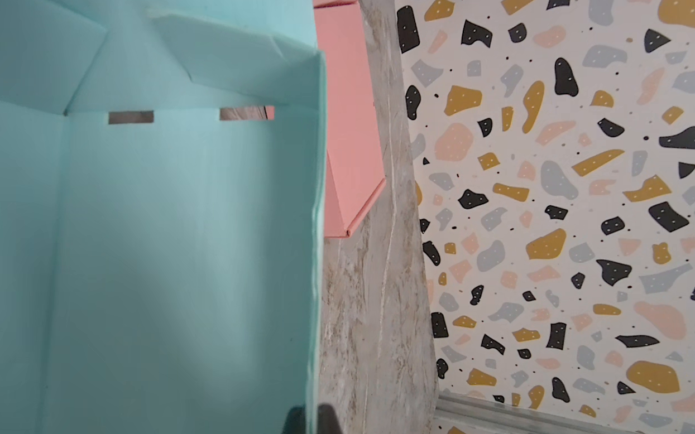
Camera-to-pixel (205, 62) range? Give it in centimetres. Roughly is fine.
12

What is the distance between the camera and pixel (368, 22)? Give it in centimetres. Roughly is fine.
43

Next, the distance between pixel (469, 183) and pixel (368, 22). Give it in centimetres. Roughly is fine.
30

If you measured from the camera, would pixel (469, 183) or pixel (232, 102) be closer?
pixel (232, 102)

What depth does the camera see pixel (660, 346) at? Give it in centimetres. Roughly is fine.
62

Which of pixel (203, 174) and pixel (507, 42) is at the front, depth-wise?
pixel (203, 174)

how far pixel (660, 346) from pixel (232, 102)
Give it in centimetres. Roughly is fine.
75

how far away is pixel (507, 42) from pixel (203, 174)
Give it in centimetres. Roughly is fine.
53

